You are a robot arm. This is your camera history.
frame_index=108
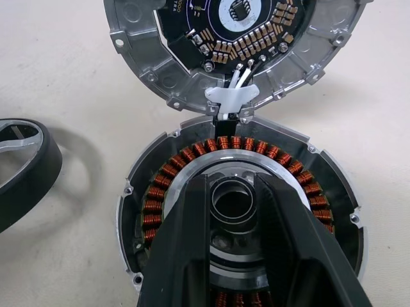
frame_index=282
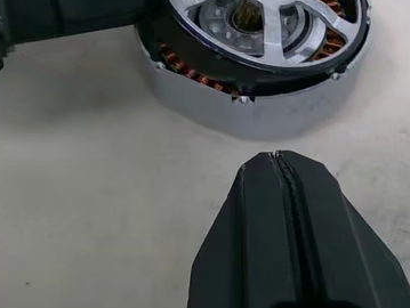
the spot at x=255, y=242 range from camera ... 7 centimetres
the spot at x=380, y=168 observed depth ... 17 centimetres
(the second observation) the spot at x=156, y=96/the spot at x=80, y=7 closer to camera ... The spot at x=80, y=7
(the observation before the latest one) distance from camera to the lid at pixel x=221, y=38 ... 10 centimetres
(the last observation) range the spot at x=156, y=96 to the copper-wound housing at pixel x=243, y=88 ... 4 centimetres
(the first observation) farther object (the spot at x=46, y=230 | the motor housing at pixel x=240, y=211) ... The spot at x=46, y=230
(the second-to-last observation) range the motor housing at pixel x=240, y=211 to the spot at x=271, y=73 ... 6 centimetres
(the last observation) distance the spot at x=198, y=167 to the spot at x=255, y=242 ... 10 centimetres
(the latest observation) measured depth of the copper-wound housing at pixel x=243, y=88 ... 15 centimetres
